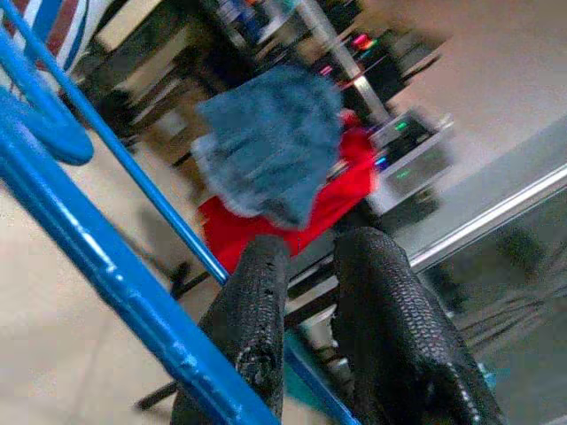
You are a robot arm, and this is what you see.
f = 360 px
Next: the spot at (72, 129) or the spot at (89, 381), which is closer to the camera?
A) the spot at (89, 381)
B) the spot at (72, 129)
Answer: B) the spot at (72, 129)
I want to know how far the spot at (389, 344) is from the camera.
A) 3.5 centimetres
B) 6.1 centimetres
C) 10.6 centimetres
Answer: B) 6.1 centimetres
Distance of the spot at (306, 120) from the lens?
A) 46.0 centimetres
B) 88.6 centimetres
Answer: B) 88.6 centimetres
Where along the depth axis is the spot at (296, 104), counting from the camera?
A) 91.0 centimetres
B) 60.0 centimetres
Answer: A) 91.0 centimetres
How far into the scene is the spot at (344, 284), counting from the camera?
A) 48.0 centimetres
B) 8.5 centimetres
C) 27.0 centimetres
D) 15.1 centimetres
Answer: B) 8.5 centimetres
Estimate, in the real 3D scene, the distance from the spot at (89, 381) to the spot at (328, 88).
A) 135.7 centimetres
B) 86.4 centimetres
Answer: B) 86.4 centimetres
Q: distance between the spot at (306, 120) and the spot at (72, 129)?
A) 50.0 centimetres
B) 84.0 centimetres
C) 29.8 centimetres
Answer: B) 84.0 centimetres
what depth is the spot at (328, 88) at
A) 369.3 centimetres
B) 88.3 centimetres
C) 180.6 centimetres
Answer: B) 88.3 centimetres
